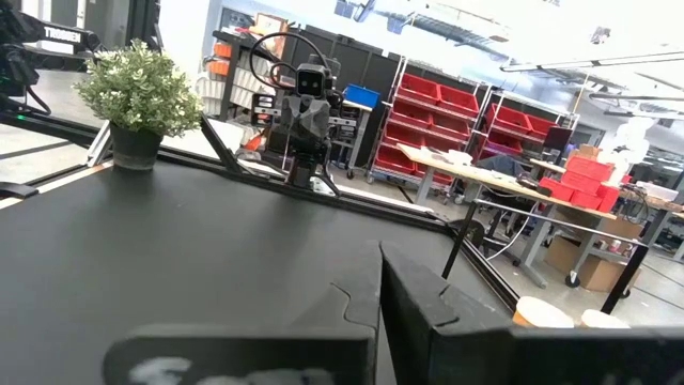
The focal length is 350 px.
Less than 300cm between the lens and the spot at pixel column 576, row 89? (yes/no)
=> no
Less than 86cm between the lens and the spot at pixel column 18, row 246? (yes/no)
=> yes
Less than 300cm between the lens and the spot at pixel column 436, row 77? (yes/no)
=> no
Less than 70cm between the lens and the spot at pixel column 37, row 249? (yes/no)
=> yes
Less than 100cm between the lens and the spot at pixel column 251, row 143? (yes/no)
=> no
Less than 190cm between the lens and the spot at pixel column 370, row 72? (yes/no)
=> no
